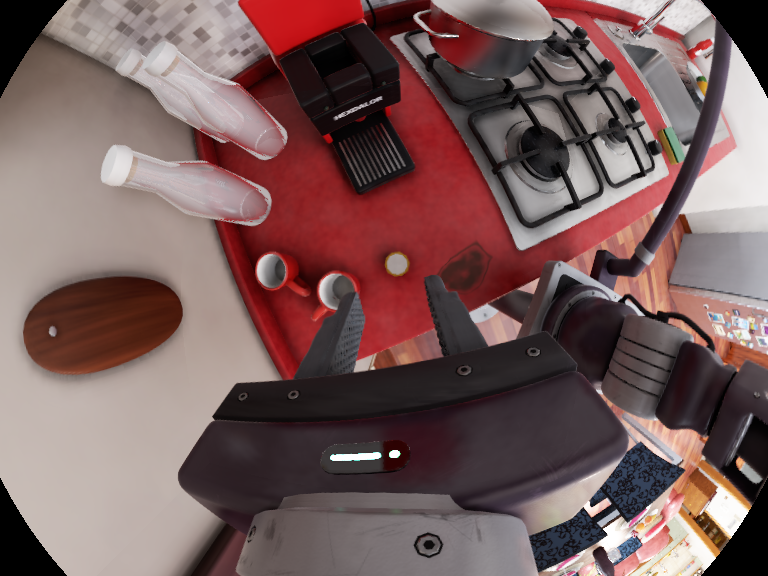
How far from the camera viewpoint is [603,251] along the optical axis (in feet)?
0.955

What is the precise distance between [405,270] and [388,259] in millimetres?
29

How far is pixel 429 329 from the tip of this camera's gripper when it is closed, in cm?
23.4

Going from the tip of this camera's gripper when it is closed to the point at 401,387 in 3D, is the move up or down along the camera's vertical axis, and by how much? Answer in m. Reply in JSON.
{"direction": "down", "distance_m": 0.018}

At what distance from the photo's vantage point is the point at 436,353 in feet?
4.273

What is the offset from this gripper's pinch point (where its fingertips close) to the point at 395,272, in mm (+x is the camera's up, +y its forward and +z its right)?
(30, 184, 10)

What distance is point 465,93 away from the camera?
0.345 meters

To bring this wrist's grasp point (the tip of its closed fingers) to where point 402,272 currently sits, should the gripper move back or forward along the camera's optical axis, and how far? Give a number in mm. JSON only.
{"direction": "forward", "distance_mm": 184}

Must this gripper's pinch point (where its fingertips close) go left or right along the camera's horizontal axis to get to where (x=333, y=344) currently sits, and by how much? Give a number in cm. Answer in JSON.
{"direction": "left", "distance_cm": 3.1}

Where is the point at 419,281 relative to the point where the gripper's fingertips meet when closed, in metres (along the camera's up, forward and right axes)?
(0.018, 0.209, 0.048)

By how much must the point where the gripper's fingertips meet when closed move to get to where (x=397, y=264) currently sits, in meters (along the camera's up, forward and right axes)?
(0.042, 0.183, 0.012)

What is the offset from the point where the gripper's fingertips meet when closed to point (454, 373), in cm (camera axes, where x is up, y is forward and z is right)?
(-1.5, -12.1, 1.2)

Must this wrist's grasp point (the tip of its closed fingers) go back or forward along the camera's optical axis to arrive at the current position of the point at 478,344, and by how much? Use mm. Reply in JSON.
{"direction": "back", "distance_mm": 95}

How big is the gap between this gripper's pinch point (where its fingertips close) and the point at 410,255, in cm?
21.6

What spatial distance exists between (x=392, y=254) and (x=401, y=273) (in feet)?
0.099

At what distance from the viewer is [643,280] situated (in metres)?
1.134

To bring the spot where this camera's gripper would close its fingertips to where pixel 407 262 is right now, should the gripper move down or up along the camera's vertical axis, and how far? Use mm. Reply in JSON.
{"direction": "up", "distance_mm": 45}

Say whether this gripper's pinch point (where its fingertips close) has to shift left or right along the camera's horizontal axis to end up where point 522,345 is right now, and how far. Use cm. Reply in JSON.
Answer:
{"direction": "right", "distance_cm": 3.3}

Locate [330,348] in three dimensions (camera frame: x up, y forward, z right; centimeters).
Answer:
(-2.8, 11.6, -2.5)

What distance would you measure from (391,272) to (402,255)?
0.095 feet
